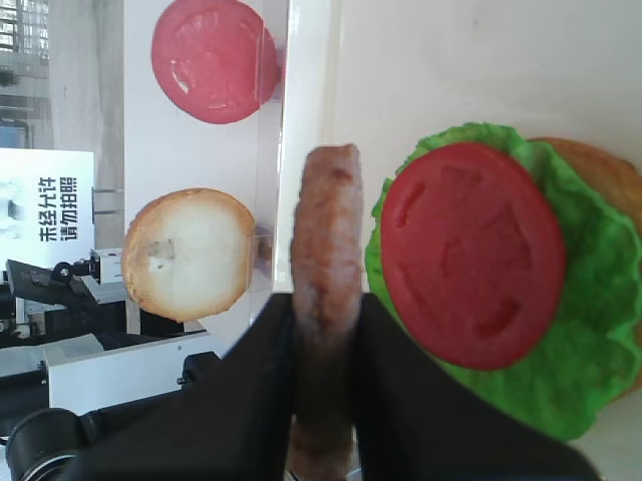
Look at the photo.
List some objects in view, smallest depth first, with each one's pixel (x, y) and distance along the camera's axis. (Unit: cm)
green lettuce leaf: [590, 355], 15.6 cm
red tomato slice: [473, 255], 17.8 cm
red tomato slice: [216, 60], 31.4 cm
brown bread bun: [188, 256], 33.4 cm
white paper sign: [46, 195], 289.2 cm

